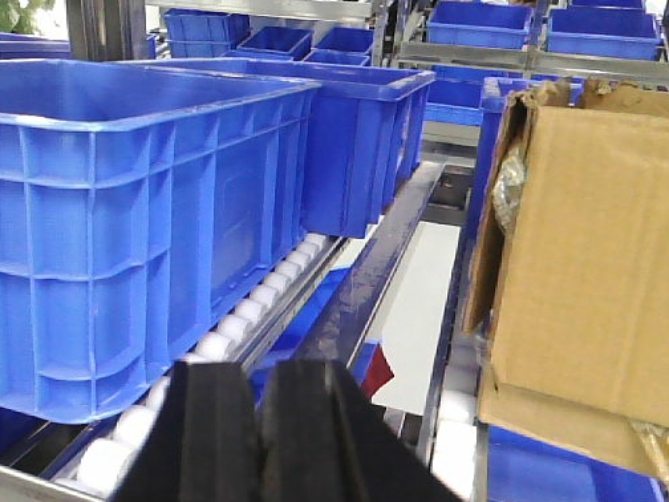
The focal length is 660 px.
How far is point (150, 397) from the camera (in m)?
0.40
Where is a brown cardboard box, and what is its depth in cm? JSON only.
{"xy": [580, 286], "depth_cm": 35.1}
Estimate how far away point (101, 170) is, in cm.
32.1
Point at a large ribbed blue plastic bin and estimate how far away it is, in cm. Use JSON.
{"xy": [52, 222], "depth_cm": 32.8}
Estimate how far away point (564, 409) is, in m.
0.38
